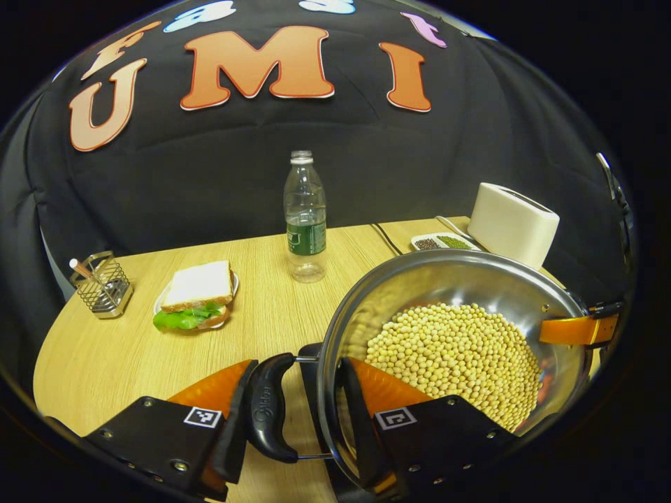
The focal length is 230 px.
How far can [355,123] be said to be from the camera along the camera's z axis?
17.50 inches

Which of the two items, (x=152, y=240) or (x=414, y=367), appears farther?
(x=152, y=240)

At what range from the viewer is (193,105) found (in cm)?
31.6

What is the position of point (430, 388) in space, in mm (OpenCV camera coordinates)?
(86, 126, 139)

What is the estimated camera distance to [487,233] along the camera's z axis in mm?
361

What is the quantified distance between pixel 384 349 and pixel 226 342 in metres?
0.205

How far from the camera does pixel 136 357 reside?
184 mm

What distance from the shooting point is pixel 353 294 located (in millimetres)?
161

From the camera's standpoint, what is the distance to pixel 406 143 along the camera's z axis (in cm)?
50.3

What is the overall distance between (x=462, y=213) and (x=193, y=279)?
81.9 centimetres

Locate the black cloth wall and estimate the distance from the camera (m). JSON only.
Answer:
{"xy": [200, 181], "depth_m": 0.432}

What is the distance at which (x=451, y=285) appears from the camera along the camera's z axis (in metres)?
0.227

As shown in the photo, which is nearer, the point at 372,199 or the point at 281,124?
the point at 281,124

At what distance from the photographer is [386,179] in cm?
55.0

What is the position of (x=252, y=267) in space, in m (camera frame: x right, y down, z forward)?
(-0.153, 0.035, 0.390)

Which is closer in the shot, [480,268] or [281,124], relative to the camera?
[480,268]

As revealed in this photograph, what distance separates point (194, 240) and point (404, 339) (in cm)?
57.5

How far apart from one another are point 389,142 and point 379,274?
1.529 ft
